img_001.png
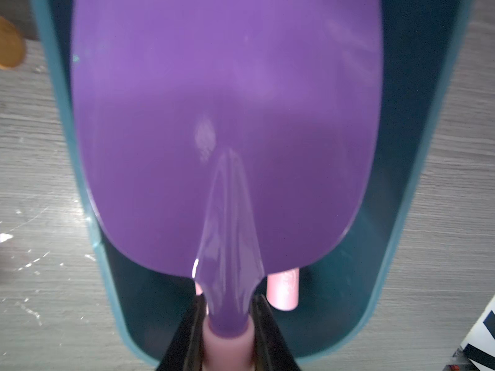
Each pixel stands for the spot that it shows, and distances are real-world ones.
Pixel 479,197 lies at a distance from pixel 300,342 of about 21 cm.
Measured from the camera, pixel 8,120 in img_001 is 13 cm away.
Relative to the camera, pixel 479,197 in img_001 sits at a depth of 21 cm.
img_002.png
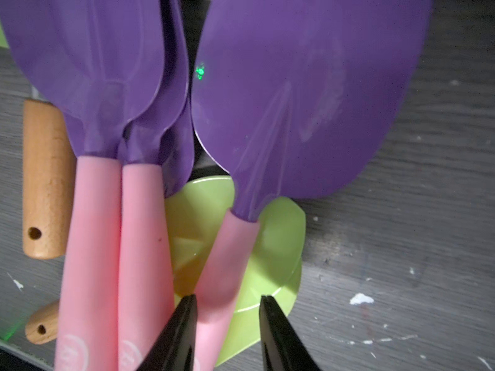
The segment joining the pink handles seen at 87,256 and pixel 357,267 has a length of 12 cm.
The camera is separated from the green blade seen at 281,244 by 10 cm.
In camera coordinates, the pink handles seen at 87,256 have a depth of 8 cm.
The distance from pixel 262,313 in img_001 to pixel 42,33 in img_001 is 12 cm.
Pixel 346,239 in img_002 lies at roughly 10 cm from the camera.
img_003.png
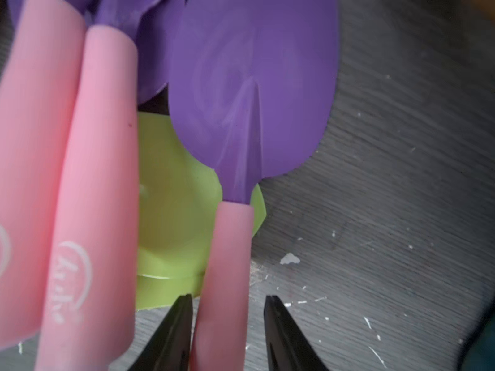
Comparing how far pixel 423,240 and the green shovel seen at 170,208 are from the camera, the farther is pixel 423,240.
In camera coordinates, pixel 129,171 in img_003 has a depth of 7 cm.
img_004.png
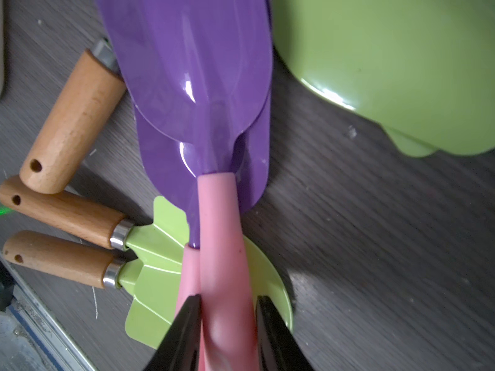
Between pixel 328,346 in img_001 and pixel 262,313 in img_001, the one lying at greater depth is pixel 328,346 in img_001.
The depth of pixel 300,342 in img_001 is 16 cm.
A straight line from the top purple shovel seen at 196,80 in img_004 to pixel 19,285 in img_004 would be 32 cm long.
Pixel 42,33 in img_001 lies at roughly 7 cm from the camera.
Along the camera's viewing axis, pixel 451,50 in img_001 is 9 cm out.
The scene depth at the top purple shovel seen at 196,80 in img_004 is 9 cm.
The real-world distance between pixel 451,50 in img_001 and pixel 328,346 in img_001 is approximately 17 cm.
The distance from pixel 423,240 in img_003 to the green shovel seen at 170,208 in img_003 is 14 cm.
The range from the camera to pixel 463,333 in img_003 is 14 cm.
